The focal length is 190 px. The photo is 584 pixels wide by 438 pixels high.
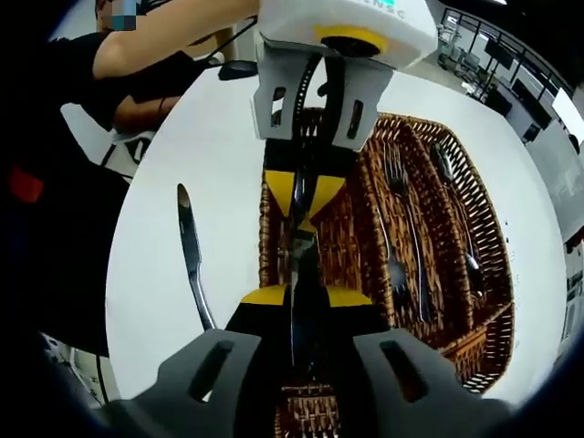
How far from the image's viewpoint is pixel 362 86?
100 millimetres

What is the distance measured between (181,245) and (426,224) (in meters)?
0.261

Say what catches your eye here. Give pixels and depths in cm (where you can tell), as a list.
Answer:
- round white table (209, 156): 23.0 cm
- tray (497, 243)

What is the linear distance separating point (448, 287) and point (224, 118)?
14.52 inches

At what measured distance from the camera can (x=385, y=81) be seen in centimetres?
9.7

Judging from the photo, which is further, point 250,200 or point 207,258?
point 250,200

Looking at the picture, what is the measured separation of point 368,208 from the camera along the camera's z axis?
0.152 metres

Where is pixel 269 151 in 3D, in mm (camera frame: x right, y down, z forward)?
(-22, -35, 125)

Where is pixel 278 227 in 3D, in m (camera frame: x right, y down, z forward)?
(-0.020, 0.021, 0.168)

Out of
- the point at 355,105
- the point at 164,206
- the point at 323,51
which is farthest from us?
the point at 164,206

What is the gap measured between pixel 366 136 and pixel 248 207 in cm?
13.3

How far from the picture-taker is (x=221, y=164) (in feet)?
0.731

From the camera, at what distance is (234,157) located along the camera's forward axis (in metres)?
0.229

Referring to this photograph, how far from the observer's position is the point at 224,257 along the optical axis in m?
0.168

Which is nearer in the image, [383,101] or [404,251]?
[404,251]

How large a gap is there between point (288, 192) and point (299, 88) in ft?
0.238

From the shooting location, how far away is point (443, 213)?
5.97 inches

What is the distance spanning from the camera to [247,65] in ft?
1.099
